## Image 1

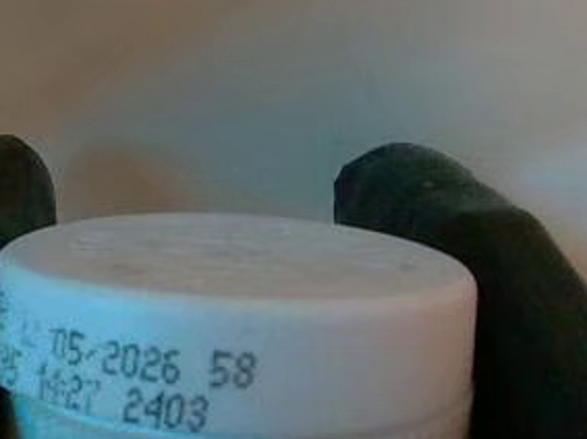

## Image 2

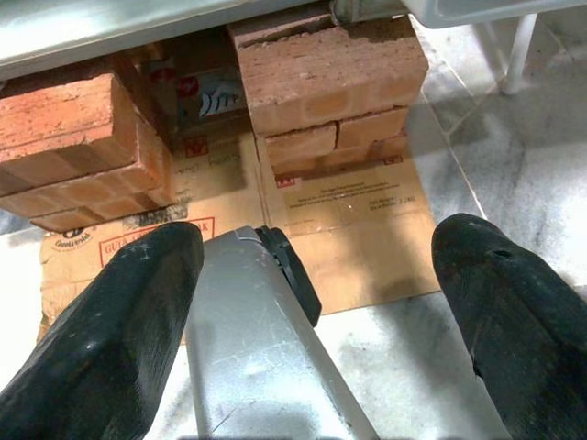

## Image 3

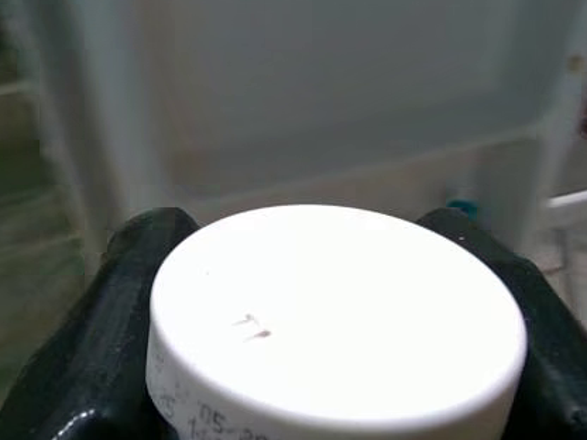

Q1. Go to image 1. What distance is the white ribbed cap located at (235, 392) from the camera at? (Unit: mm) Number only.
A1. 56

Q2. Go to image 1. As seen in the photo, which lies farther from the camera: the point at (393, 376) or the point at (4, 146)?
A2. point at (4, 146)

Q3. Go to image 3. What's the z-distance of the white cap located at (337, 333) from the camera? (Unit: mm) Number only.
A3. 59

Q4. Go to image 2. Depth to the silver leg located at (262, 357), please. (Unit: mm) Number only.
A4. 144

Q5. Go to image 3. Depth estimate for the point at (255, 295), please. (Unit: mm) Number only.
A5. 62

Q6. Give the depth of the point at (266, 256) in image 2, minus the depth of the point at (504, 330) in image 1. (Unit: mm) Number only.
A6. 141

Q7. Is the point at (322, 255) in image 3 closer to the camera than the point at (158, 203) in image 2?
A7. yes

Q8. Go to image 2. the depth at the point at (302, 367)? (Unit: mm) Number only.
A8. 135

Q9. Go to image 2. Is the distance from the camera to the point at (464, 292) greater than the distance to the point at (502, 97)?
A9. no

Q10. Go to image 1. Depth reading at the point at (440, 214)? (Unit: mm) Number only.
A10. 80

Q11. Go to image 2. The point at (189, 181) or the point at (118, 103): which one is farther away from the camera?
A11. point at (189, 181)

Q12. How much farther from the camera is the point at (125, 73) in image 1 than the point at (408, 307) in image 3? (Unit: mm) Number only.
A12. 49

